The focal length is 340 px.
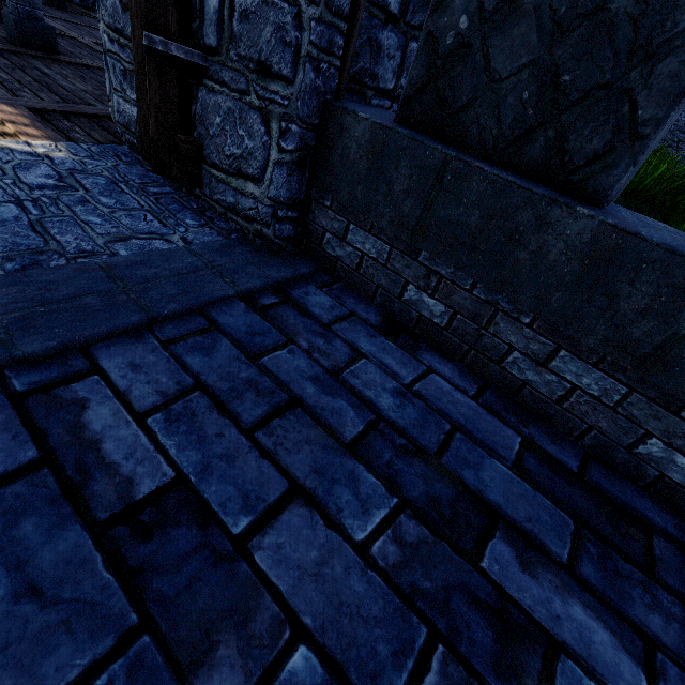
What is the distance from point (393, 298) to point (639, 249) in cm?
130

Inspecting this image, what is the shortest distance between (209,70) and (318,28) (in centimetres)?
85

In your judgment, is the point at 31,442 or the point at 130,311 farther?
the point at 130,311

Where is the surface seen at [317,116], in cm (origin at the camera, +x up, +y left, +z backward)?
(147, 16, -222)

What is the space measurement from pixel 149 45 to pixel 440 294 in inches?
99.0

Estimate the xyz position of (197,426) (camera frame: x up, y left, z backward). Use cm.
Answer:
(-34, 59, -138)

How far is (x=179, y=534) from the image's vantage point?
110cm

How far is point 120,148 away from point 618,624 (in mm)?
4800

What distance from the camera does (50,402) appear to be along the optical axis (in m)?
1.30

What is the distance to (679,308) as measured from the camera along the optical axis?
1480 mm

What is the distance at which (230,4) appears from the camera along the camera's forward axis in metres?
1.99

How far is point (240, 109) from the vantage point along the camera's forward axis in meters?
2.23

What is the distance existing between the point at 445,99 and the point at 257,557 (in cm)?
246

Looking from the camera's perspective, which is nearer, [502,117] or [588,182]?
[588,182]

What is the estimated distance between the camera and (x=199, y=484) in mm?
1214

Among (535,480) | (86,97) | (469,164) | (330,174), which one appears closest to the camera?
(535,480)

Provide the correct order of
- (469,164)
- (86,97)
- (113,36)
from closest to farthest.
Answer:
(469,164) < (113,36) < (86,97)

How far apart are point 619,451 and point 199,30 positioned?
3555 millimetres

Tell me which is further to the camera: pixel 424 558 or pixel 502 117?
pixel 502 117

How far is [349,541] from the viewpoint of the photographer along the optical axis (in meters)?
1.23

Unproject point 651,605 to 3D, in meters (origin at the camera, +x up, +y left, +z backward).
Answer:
(-1.03, -1.21, -1.34)

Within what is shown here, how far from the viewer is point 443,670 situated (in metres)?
1.02

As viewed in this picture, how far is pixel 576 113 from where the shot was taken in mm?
1673
